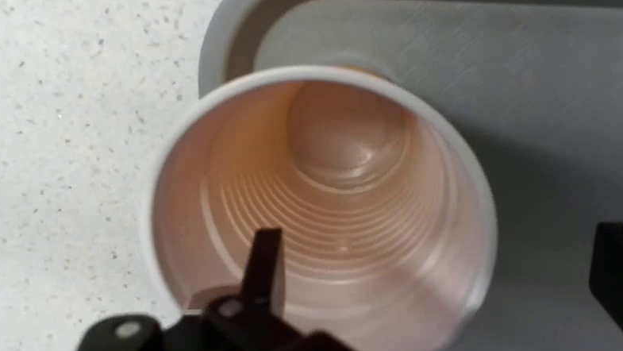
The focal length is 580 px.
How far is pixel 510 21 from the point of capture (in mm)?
239

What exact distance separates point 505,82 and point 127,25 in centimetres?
16.7

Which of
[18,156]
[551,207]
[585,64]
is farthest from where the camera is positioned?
[18,156]

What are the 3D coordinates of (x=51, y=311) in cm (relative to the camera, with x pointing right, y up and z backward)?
(-13.9, -7.3, -31.5)

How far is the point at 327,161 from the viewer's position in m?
0.261

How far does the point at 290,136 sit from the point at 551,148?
116mm

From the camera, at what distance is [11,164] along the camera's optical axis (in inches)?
11.32

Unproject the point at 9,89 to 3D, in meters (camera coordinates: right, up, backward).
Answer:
(-0.140, 0.040, -0.274)

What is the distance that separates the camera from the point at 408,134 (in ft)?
0.822

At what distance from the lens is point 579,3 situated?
0.763 ft

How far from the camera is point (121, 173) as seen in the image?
283 mm

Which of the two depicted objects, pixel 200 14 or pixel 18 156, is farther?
pixel 18 156

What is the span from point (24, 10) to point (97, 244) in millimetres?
116

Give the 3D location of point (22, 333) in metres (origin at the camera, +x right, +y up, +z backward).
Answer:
(-0.158, -0.086, -0.321)

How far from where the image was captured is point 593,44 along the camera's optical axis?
0.781ft

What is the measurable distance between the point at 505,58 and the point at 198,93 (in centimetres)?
13.6

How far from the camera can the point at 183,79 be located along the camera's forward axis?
264 millimetres

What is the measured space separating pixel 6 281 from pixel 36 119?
0.308 feet

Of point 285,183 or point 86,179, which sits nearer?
point 285,183

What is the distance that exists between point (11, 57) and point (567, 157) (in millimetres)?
255

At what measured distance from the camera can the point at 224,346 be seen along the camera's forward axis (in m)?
0.107

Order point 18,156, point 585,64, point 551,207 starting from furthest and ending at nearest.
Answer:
point 18,156 → point 551,207 → point 585,64

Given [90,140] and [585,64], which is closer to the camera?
[585,64]
